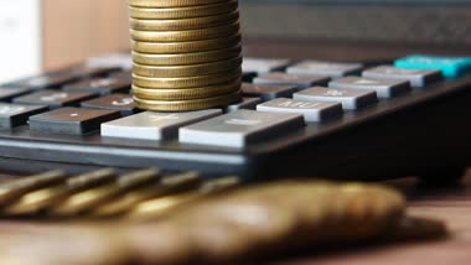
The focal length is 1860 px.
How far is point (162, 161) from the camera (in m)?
0.319
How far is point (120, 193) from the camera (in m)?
0.305
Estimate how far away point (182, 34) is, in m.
0.343
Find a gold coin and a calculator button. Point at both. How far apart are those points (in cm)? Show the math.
Gold coin: pixel (3, 192), depth ≈ 30.9 cm
Calculator button: pixel (239, 128), depth ≈ 32.1 cm
Difference across the image ≈ 4.1 cm
Depth difference = 32.1 − 30.9 = 1.2 cm
Straight-line distance = √(difference across the image² + depth difference²) = √(4.1² + 1.2²) = 4.3 cm
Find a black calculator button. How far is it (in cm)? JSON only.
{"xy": [71, 120], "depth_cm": 34.0}
